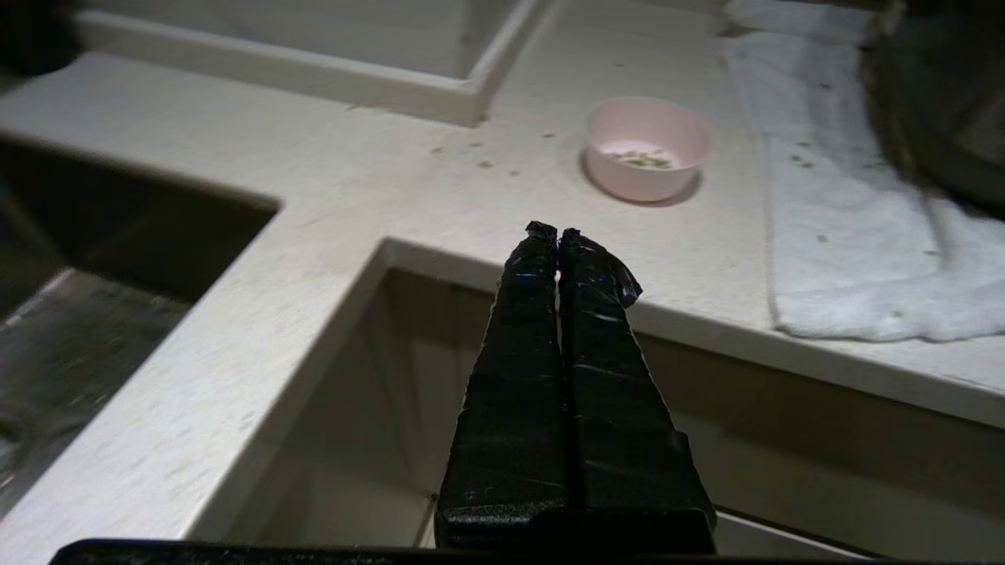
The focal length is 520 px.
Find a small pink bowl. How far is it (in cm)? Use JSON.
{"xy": [647, 134], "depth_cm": 52.1}
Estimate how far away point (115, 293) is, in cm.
64.2
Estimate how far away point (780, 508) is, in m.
0.615
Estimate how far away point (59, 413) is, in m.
0.543
